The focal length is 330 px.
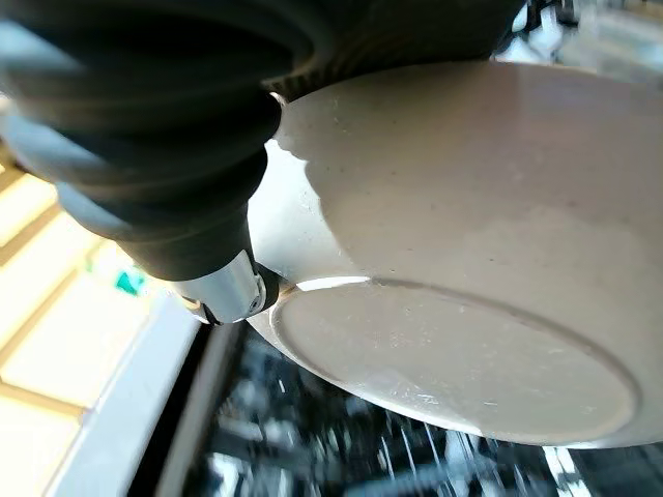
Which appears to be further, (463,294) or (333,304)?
(333,304)

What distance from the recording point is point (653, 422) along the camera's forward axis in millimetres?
115

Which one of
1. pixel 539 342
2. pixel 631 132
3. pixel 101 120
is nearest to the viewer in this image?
pixel 101 120

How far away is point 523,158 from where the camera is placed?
75 millimetres

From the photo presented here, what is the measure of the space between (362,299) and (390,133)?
2.23 inches

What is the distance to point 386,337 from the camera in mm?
139

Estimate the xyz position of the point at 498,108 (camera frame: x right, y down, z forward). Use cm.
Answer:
(4.1, -3.5, 7.4)

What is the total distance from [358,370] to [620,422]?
116 mm

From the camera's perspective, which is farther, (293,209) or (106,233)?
(293,209)

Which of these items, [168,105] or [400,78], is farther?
[400,78]

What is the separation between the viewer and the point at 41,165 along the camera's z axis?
5.2cm

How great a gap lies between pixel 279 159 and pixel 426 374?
0.414 ft

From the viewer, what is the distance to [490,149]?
0.252 ft

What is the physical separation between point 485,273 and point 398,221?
2.7 cm

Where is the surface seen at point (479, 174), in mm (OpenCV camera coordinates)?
(39, -22, 79)

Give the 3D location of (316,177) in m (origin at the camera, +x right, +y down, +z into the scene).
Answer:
(0.000, -0.026, 0.097)

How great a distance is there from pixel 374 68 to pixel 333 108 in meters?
0.014

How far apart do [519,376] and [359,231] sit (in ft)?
0.284

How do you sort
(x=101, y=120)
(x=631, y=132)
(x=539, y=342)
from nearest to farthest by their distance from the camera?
(x=101, y=120) → (x=631, y=132) → (x=539, y=342)

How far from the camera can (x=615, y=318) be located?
0.274ft

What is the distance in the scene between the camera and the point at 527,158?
75 millimetres

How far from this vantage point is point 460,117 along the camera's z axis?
77mm

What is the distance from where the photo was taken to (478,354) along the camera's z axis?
0.121 m
